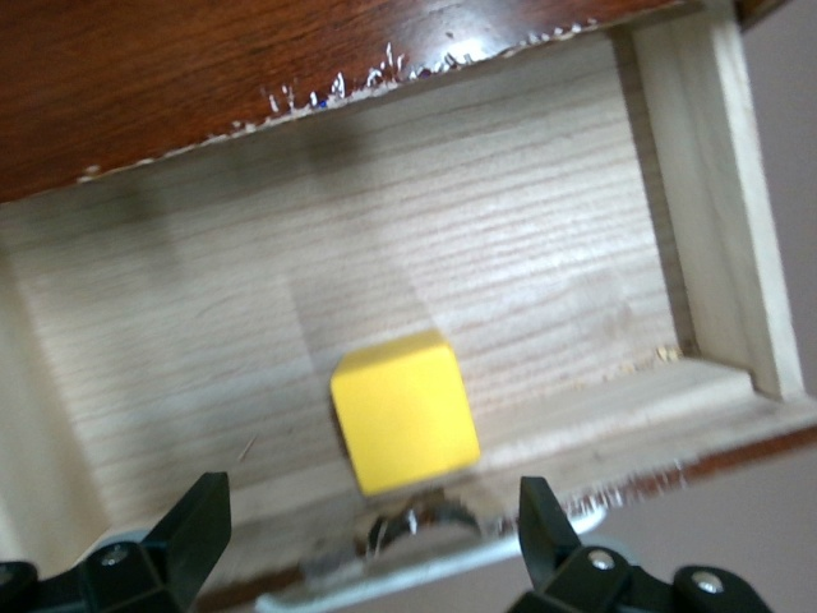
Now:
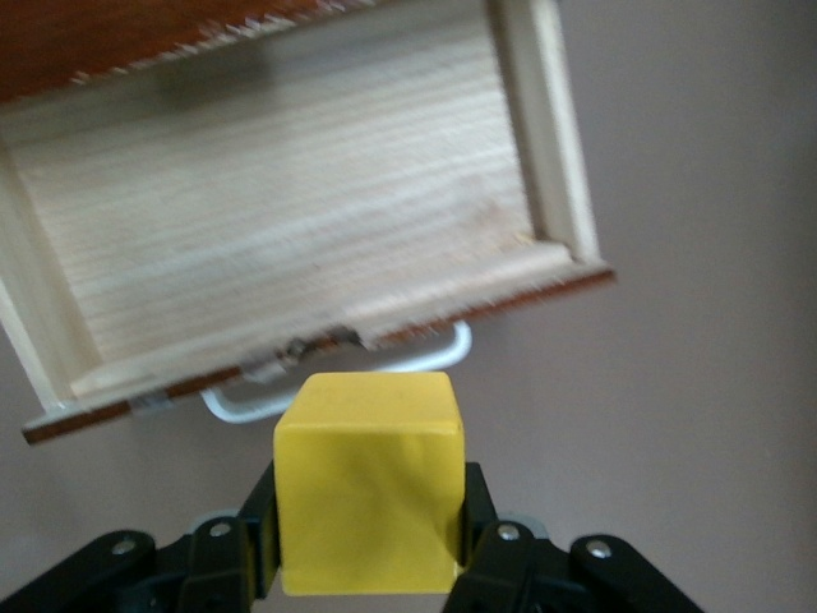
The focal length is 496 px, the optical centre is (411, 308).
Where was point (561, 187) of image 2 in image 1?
[738, 293]
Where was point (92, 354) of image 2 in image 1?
[98, 515]
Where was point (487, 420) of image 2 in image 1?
hidden
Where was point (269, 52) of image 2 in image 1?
[343, 126]
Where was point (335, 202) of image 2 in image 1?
[420, 312]
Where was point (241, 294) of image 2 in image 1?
[296, 432]
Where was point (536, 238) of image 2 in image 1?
[683, 352]
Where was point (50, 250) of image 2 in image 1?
[52, 380]
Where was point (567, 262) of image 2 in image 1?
[754, 399]
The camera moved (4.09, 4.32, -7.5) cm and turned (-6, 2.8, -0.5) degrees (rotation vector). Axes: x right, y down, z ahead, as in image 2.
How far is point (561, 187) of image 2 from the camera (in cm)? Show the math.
Same point in image 1: (738, 293)
Lens distortion: small
Corrected for the turn = (738, 293) rotated by (6, -2.8, 0.5) degrees = (707, 245)
Disparity in x = 707 - 561 = 146 px
Pixels from centre = 707 - 411 = 296 px
Depth = (focal length · move right - pixels from centre · move ahead) / disparity = (496 · 4.09 - 296 · (-7.5)) / 146 = (2028.64 - (-2220)) / 146 = 4248.64 / 146 = 29.1 cm
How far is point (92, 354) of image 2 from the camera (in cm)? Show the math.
Same point in image 1: (98, 515)
Lens distortion: small
Corrected for the turn = (98, 515) rotated by (6, -2.8, 0.5) degrees = (74, 459)
Disparity in y = 459 - 354 = 105 px
Pixels from centre = 459 - 308 = 151 px
Depth = (focal length · move down - pixels from centre · move ahead) / disparity = (496 · 4.32 - 151 · (-7.5)) / 105 = (2142.72 - (-1132.5)) / 105 = 3275.22 / 105 = 31.2 cm
